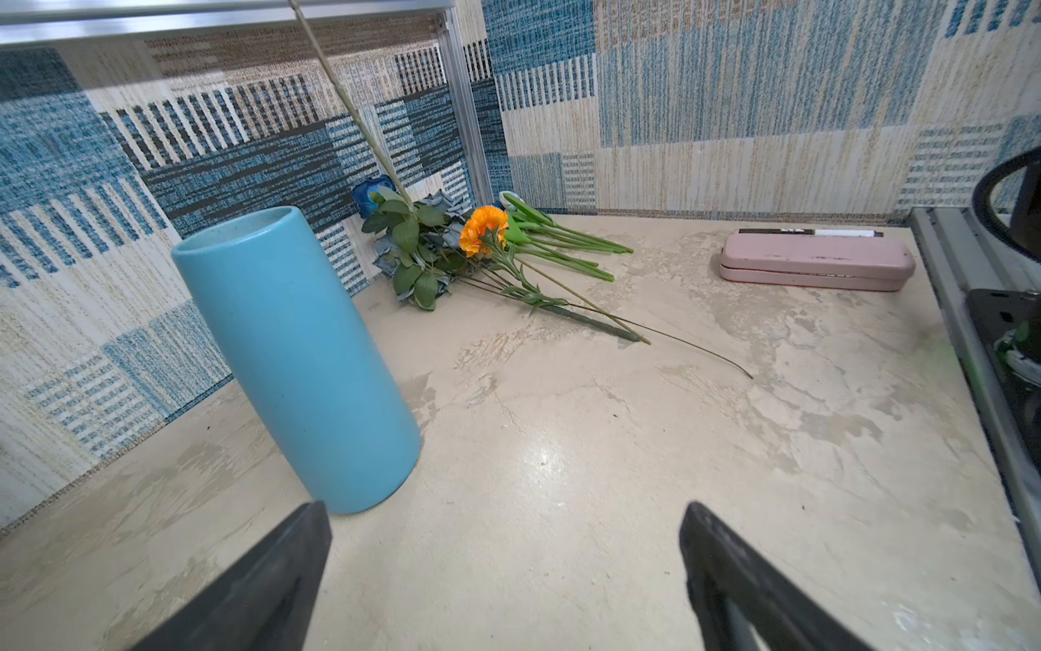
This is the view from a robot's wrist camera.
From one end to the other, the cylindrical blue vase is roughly 224 mm.
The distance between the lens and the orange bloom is 491 mm.
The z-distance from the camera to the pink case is 398 mm.
